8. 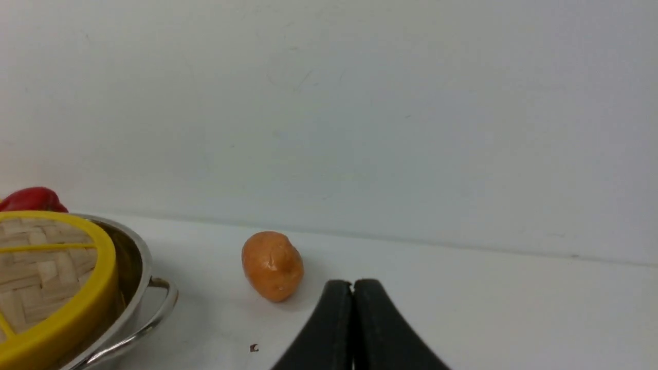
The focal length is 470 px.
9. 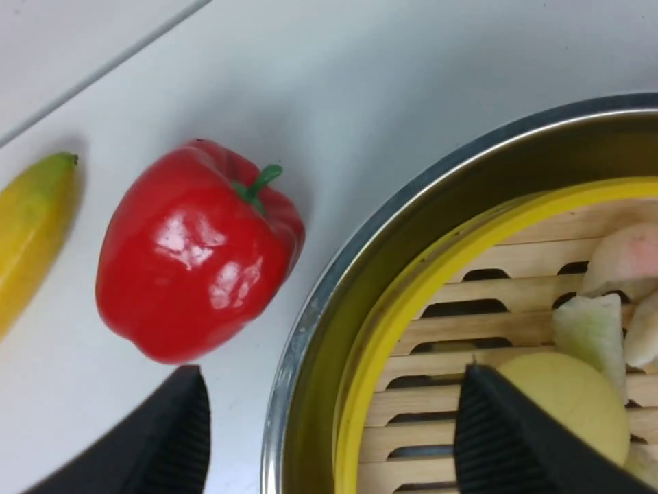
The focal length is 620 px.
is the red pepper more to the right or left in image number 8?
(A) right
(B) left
B
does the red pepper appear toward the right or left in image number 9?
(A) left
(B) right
A
